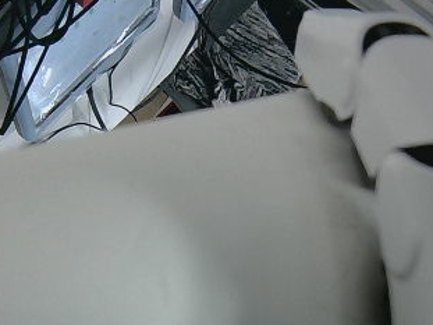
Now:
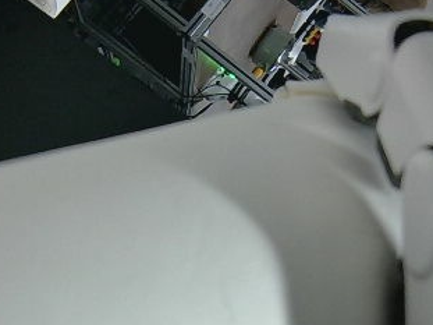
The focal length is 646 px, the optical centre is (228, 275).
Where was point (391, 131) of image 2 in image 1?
moved
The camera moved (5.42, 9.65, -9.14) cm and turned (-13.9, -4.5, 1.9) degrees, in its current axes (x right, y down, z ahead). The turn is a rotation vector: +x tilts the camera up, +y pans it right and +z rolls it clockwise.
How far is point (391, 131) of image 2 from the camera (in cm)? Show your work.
In image 1: it moved, so can't triangulate
Depth by eye ≈ 11.2 cm
